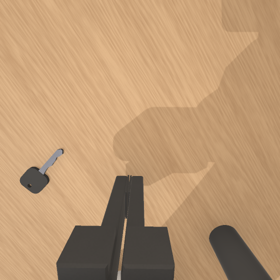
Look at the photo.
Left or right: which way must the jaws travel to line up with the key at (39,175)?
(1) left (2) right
1
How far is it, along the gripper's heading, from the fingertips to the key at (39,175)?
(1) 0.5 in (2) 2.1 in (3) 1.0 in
1
